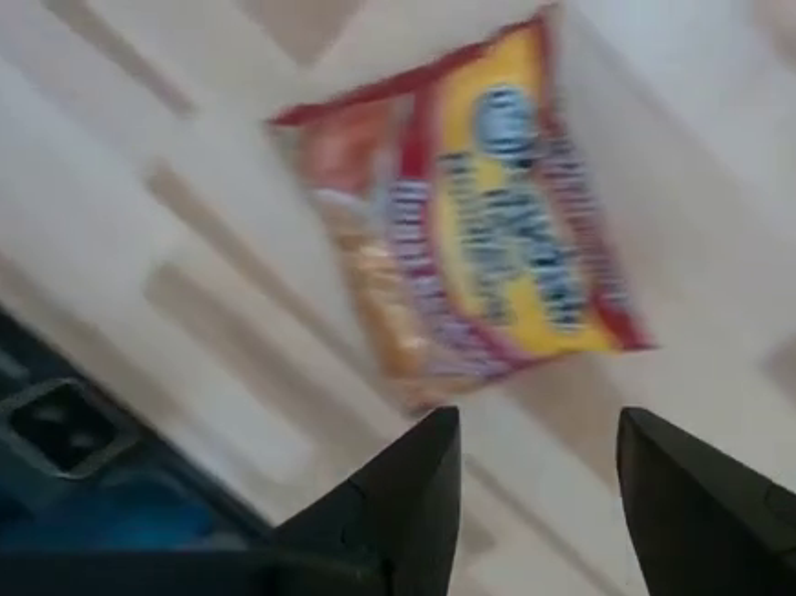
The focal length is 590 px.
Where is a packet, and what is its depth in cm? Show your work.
Location: (436, 161)
Edges: (412, 70), (501, 375)
Size in the image = √((501 − 412)² + (375 − 70)²) = 318 px
Actual size ≈ 11.8 cm
Distance = focal length × actual size / size in the image = 590 × 11.8 / 318 = 21.9 cm
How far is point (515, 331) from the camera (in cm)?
22.2
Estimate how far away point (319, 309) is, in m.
0.269
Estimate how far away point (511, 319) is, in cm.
22.0
